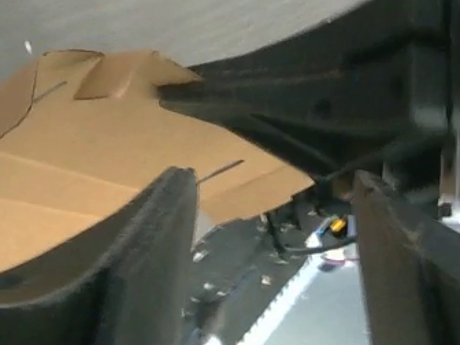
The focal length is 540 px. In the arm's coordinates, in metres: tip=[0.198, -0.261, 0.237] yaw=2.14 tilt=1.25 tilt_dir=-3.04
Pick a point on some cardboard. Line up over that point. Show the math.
Cardboard: at (39, 159)
Where the gripper would land: (25, 180)
Error right in the picture ≈ -0.002 m
Error up in the picture ≈ 0.008 m
Picture right, in the arm's axes = (cos(yaw), sin(yaw)) = (cos(2.14), sin(2.14)) = (-0.539, 0.842)
Picture up, in the arm's axes = (-sin(yaw), cos(yaw)) = (-0.842, -0.539)
Move = error right * picture right + error up * picture up = -0.002 * (-0.539, 0.842) + 0.008 * (-0.842, -0.539) = (-0.006, -0.006) m
New position = tip + move = (0.198, -0.261) + (-0.006, -0.006) = (0.192, -0.267) m
Length of the move = sqrt((-0.006)^2 + (-0.006)^2) = 0.008 m
Already lined up (within 0.02 m)? 0.008 < 0.02, so yes
